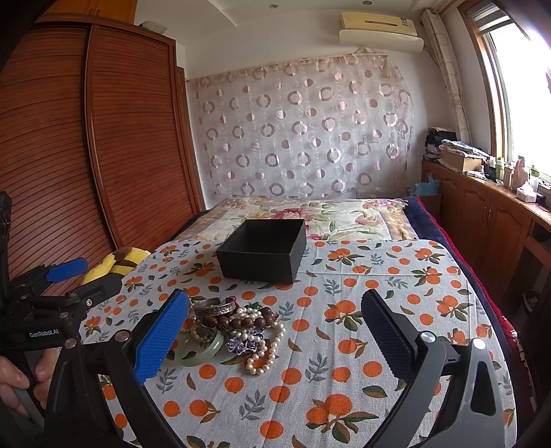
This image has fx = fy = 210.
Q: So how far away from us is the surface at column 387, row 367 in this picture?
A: Its depth is about 17.0 centimeters.
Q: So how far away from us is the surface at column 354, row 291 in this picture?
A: Its depth is about 28.8 centimeters.
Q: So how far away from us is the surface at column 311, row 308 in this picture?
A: Its depth is about 27.4 centimeters.
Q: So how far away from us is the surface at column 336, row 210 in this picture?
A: Its depth is about 127.6 centimeters.
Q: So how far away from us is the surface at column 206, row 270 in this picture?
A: Its depth is about 39.4 centimeters.
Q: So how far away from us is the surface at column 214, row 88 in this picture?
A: Its depth is about 187.5 centimeters.
